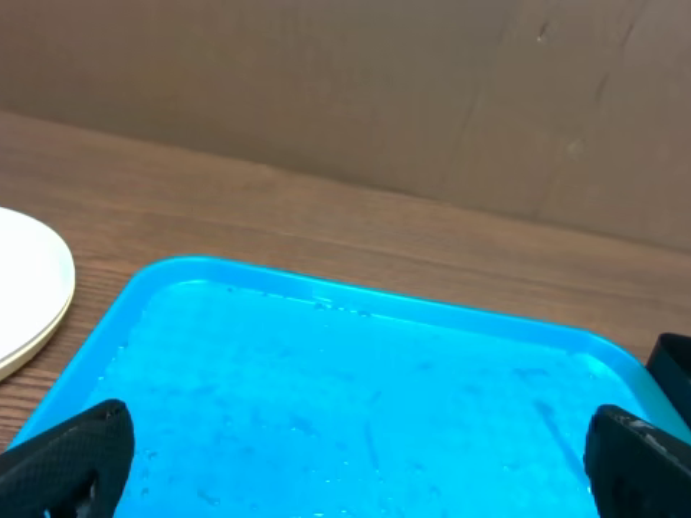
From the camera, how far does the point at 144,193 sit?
480 millimetres

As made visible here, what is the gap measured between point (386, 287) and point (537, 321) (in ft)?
0.442

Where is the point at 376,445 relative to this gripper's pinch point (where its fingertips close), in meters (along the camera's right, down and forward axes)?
(0.016, 0.077, 0.181)

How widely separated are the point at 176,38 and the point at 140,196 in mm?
198

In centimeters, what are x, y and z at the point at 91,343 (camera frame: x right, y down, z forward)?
(-15.1, 5.0, 28.1)

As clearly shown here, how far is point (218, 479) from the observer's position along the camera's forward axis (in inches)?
9.47

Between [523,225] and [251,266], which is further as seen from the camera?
[523,225]

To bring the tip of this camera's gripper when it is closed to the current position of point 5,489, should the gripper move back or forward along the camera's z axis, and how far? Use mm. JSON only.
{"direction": "back", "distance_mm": 31}

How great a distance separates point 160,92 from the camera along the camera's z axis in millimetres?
570

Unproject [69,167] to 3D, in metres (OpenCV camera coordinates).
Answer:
(-0.287, -0.095, 0.494)

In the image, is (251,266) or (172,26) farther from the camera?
(172,26)

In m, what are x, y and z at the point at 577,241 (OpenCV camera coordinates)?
(0.307, -0.024, 0.606)

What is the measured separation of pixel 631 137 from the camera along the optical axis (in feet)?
1.880

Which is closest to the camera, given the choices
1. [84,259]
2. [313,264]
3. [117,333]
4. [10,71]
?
[117,333]

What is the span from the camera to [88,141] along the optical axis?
55.3 centimetres

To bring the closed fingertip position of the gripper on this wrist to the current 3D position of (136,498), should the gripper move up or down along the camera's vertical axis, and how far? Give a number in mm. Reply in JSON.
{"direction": "down", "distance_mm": 81}

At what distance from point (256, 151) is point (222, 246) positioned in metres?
0.217

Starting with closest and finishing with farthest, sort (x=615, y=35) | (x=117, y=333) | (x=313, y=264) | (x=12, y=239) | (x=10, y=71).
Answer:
(x=117, y=333) < (x=12, y=239) < (x=313, y=264) < (x=615, y=35) < (x=10, y=71)

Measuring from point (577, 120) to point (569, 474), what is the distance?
43.8cm

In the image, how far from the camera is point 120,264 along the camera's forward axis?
376 millimetres

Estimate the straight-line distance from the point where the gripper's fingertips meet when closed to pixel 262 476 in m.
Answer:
0.178

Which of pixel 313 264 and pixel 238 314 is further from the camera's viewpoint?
pixel 313 264

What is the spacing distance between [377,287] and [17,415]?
27.3cm

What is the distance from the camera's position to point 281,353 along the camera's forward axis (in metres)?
0.326

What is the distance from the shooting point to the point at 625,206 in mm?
629

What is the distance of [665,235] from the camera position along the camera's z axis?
25.70 inches

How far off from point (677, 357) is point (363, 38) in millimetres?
444
